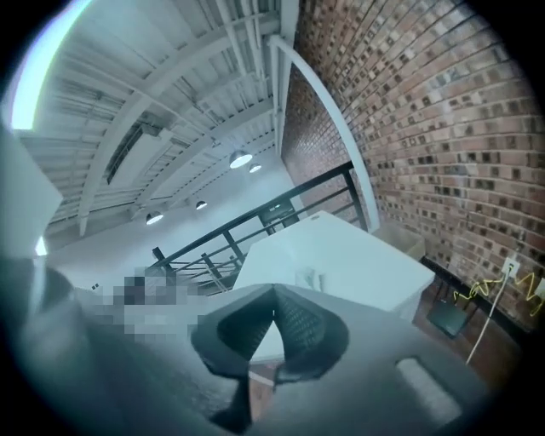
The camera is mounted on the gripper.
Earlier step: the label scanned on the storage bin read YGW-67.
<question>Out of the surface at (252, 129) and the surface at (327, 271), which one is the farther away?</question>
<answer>The surface at (252, 129)</answer>
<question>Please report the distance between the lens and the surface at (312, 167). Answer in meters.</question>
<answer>Approx. 2.62 meters</answer>
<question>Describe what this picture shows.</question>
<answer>A fisheye wrist view shows dark gripper fingers in front of a white table, with a railing, a brick wall and a ceiling with curved beams behind it.</answer>
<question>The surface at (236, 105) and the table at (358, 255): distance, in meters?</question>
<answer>Approx. 3.24 meters</answer>
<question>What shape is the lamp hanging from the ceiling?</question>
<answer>The hanging lamp is dome-shaped.</answer>
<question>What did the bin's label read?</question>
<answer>The bin's label read YGW-67.</answer>
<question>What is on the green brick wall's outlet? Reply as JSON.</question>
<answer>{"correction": "the brick wall is reddish-brown, not green", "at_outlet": "a white cord and a coiled yellow cord"}</answer>
